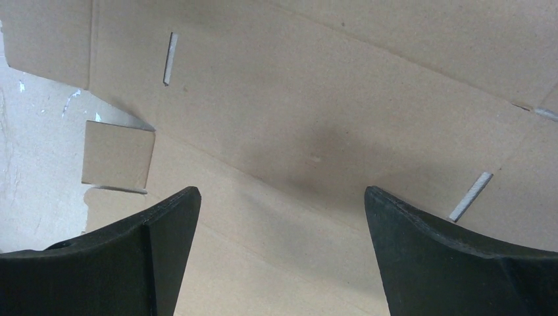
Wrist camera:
Input: Distance of the spot at 504,63 from the lens? Roughly is fine.
Output: 12 cm.
Input: am i right that the spot at 399,300 is further from camera than the spot at 261,258
Output: No.
Input: Give me the depth of the spot at 330,39. Roughly is fine.
Output: 13 cm.
Input: What's the z-distance of the spot at 310,279 from the camera? Roughly is fine.
Output: 18 cm.
Input: i need the depth for the spot at 514,213
Roughly is fine.
Output: 13 cm.
Input: What's the distance to the spot at 295,126 from the camera position? Roughly is fine.
Output: 15 cm.
